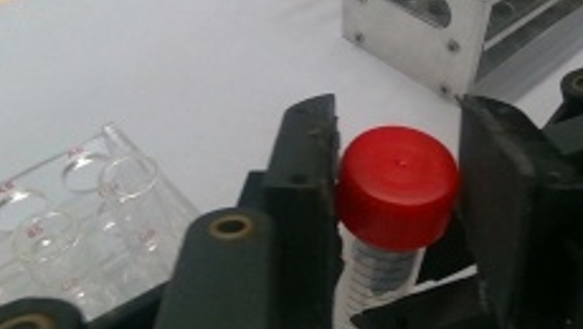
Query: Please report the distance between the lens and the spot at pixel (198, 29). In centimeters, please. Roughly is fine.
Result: 38
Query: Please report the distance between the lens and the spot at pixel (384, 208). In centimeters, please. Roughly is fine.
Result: 9
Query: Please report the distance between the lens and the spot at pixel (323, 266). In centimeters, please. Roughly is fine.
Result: 8
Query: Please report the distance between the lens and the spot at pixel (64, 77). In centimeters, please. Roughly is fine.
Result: 34
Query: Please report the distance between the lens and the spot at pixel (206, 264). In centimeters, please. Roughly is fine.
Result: 7
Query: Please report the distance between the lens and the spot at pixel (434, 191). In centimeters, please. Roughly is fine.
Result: 9
